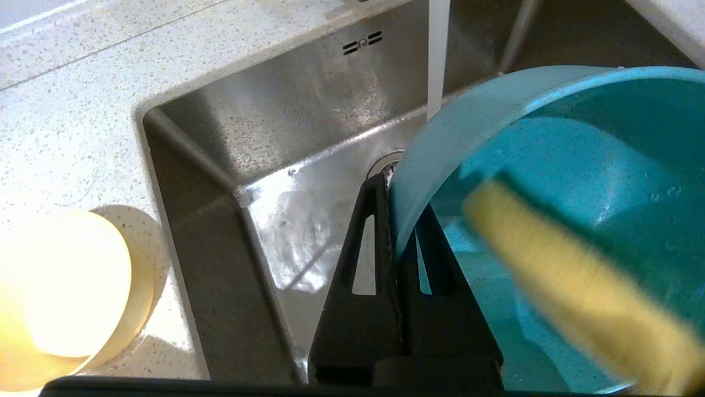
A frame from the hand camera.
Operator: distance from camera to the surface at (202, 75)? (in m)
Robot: about 0.372 m
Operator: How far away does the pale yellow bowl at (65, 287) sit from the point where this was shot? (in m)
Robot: about 0.288 m
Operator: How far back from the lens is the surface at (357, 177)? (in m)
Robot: about 0.526 m
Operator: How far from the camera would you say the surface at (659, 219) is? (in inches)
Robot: about 5.4 in
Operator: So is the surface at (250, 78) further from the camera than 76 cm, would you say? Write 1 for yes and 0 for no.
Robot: 0
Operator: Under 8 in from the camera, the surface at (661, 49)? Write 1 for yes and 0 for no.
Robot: 0
